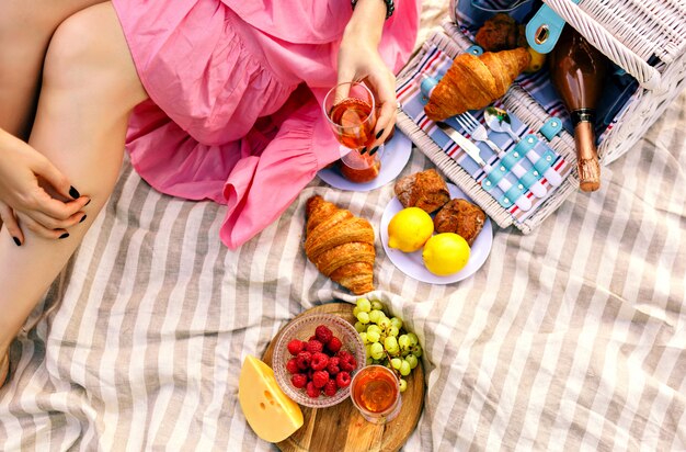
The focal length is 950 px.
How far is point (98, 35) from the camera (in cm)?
117.4
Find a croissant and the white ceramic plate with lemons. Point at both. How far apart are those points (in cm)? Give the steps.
Croissant: at (475, 81), depth ≈ 130.9 cm
White ceramic plate with lemons: at (415, 257), depth ≈ 135.5 cm
Offset across the image ≈ 25.6 cm
Depth offset = 135.5 - 130.9 = 4.6 cm
Total distance = sqrt(offset across the image^2 + depth offset^2) = sqrt(25.6^2 + 4.6^2) = 26.0 cm
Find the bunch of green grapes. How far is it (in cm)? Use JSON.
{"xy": [386, 339], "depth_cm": 127.9}
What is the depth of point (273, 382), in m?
1.273
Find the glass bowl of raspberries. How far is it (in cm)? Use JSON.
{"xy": [318, 359], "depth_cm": 125.4}
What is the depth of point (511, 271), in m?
1.341
